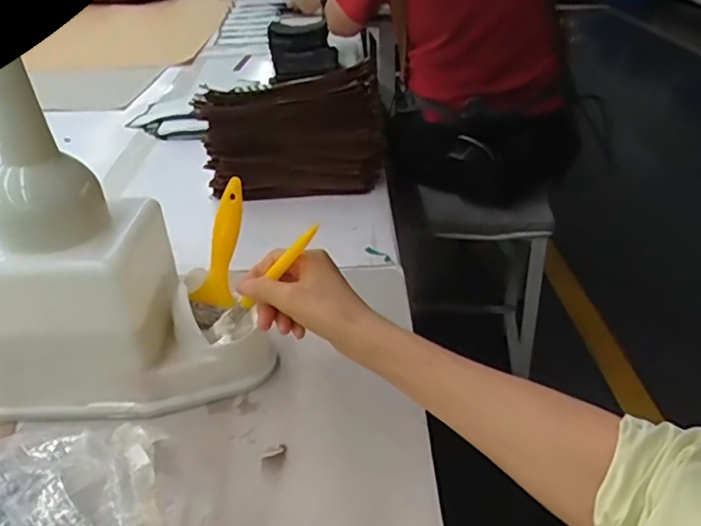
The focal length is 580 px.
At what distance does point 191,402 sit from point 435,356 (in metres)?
0.248

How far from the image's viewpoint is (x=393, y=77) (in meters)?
1.482

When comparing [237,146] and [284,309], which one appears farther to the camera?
[237,146]

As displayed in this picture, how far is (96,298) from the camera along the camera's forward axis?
1.577 feet

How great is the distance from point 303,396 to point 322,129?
460 millimetres

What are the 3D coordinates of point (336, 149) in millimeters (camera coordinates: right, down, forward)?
(-21, -172, 885)

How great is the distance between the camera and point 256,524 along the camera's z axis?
45.5 centimetres

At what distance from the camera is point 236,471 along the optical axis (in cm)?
48.6

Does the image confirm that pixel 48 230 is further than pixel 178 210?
No

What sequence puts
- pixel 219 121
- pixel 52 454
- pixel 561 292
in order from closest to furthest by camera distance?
pixel 52 454 < pixel 219 121 < pixel 561 292

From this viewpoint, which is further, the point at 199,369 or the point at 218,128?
the point at 218,128

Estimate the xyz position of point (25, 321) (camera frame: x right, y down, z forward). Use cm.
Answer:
(-27.0, 4.9, 48.5)

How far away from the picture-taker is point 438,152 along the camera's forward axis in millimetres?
1277

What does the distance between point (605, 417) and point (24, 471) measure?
0.375 meters

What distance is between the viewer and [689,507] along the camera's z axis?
0.291 meters

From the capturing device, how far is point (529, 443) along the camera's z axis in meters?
0.385

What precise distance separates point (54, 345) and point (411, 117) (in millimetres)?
923

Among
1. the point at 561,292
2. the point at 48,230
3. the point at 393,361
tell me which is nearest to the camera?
the point at 393,361

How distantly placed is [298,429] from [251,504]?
7.4cm

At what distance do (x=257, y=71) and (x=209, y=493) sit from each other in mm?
1351

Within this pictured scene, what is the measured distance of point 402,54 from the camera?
1275 millimetres

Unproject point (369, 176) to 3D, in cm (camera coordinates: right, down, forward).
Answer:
(3.1, -13.7, 92.8)

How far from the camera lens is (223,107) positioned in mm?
877
